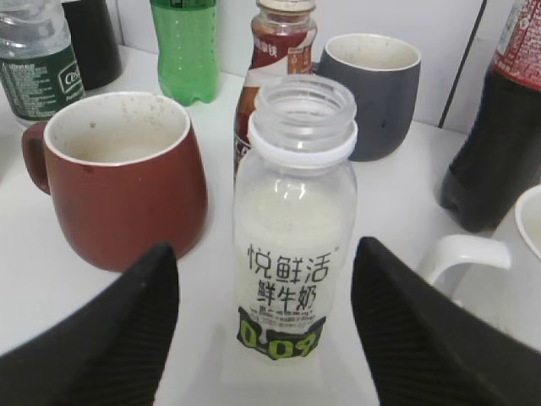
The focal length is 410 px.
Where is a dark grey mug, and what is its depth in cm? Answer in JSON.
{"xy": [372, 94], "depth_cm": 31.1}
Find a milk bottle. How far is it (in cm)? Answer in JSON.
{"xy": [295, 229], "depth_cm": 15.4}
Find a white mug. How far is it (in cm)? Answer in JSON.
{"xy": [461, 255], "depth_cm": 18.6}
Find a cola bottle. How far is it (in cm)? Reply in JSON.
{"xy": [499, 127], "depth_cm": 25.3}
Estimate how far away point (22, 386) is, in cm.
5.8
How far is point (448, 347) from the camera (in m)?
0.070
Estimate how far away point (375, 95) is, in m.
0.311
